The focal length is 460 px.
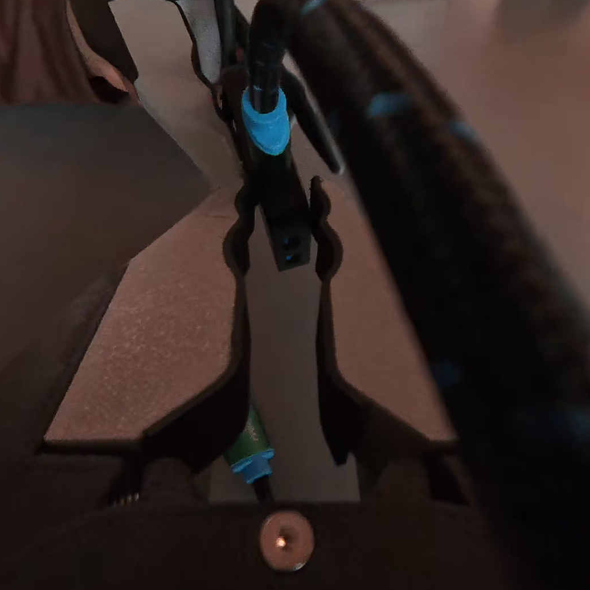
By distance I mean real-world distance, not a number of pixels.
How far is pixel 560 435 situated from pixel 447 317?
0.039 feet

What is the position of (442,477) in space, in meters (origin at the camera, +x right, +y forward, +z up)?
(0.020, 0.067, -0.023)

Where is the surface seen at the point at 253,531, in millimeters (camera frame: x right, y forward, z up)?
(-5, 55, -25)

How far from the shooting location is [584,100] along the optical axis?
286mm

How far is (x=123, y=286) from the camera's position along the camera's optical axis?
0.297ft

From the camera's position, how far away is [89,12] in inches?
6.37

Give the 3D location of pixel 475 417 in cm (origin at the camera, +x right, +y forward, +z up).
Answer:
(1.6, 4.3, -1.0)

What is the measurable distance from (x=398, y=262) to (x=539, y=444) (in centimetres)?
1.8

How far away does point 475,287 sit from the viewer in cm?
4.0

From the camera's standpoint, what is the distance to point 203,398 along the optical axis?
0.235 feet

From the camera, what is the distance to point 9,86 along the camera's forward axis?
0.947 feet

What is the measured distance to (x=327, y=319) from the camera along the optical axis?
3.39 inches

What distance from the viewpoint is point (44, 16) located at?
25.8 centimetres

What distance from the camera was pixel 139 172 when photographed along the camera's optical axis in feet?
0.901
